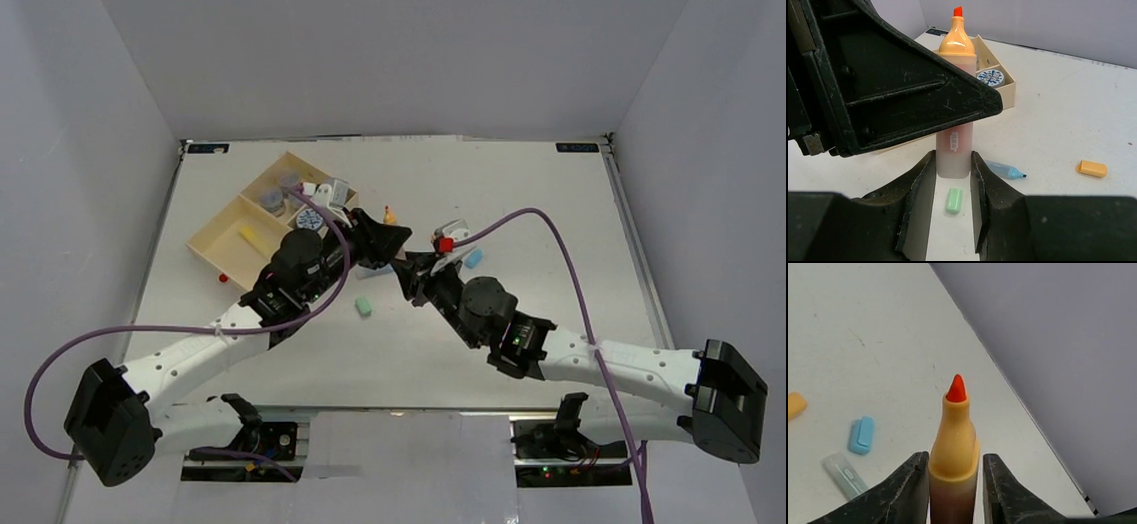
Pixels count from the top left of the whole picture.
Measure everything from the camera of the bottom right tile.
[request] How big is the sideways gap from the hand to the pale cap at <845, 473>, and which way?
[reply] left by 5.1 in
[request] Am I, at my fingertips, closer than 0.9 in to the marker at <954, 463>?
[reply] no
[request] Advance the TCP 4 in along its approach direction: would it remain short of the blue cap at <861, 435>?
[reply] yes
